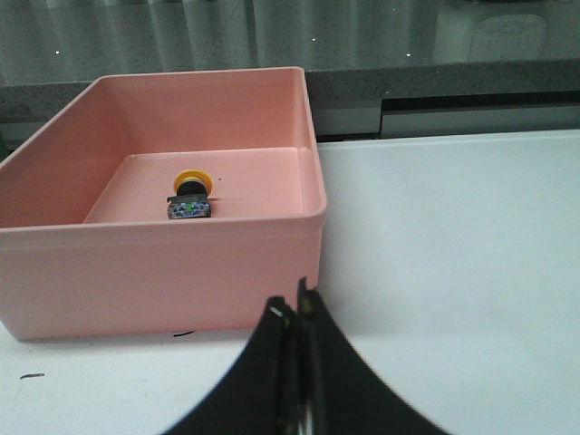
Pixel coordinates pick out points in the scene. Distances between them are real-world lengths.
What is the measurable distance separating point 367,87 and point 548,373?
37.1 cm

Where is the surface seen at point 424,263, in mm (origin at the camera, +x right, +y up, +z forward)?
(115, -47, 376)

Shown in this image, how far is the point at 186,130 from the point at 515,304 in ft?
1.333

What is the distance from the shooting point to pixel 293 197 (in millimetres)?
472

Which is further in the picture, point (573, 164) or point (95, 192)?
point (573, 164)

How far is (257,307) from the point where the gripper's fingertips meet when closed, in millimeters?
197

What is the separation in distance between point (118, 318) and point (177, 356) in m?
0.049

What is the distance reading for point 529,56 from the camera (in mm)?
543

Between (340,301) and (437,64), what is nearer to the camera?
(340,301)

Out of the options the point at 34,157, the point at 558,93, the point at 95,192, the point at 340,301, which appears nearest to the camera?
the point at 340,301

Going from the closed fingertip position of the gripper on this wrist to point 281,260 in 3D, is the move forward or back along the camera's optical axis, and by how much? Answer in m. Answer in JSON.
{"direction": "forward", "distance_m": 0.166}

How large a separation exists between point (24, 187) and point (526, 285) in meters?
0.402

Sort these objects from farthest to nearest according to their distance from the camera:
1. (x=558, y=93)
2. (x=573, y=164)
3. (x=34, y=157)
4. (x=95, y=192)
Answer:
(x=558, y=93)
(x=573, y=164)
(x=95, y=192)
(x=34, y=157)

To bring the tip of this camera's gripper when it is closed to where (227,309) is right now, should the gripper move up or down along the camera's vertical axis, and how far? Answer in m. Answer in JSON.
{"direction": "down", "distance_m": 0.039}

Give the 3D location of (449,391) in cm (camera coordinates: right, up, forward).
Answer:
(9.9, -11.3, 27.5)

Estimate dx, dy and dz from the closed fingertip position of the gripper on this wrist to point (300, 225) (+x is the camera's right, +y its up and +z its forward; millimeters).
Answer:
(5, 21, 149)

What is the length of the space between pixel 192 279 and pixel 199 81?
1.018 ft

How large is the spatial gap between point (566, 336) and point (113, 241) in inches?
11.97

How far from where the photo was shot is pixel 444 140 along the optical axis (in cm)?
57.7

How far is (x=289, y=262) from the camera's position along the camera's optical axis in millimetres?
283

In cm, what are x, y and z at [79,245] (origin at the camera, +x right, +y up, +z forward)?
(-12.5, -2.3, 27.1)

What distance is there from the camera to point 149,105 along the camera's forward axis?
540 millimetres

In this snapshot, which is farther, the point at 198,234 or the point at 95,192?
the point at 95,192

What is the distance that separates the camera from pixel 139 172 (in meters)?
0.531

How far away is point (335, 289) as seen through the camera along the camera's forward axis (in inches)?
13.93

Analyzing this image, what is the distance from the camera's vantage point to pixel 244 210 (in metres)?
0.455

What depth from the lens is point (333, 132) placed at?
59.6cm
